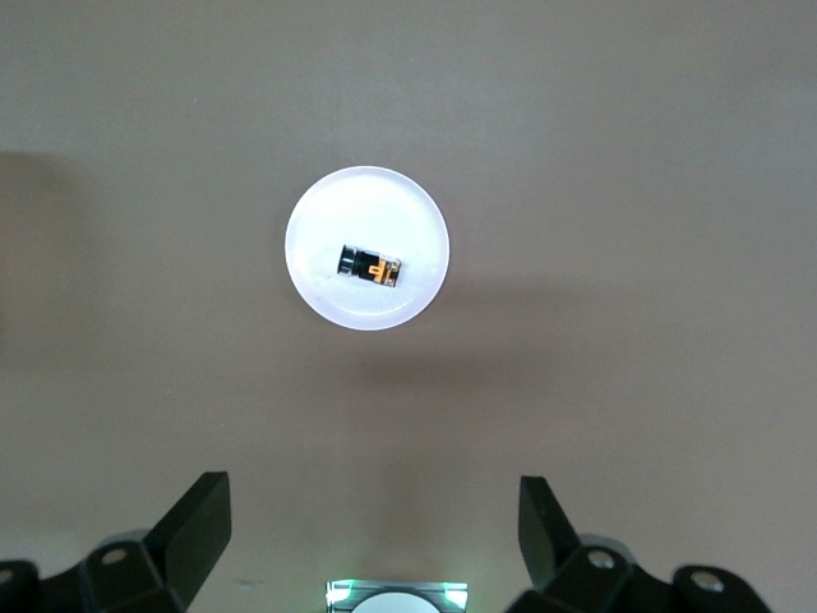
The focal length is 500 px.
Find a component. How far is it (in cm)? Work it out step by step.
Pixel: (359, 262)
Edges: (339, 258), (397, 273)
Apparent span = sqrt((397 - 339)**2 + (273 - 258)**2) = 60 px
Physical span ~ 6.6 cm
Distance = focal length * physical span / apparent span = 500 * 6.6 / 60 = 55.0 cm
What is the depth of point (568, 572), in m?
0.102
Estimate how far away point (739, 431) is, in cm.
62.1
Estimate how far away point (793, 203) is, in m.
0.557
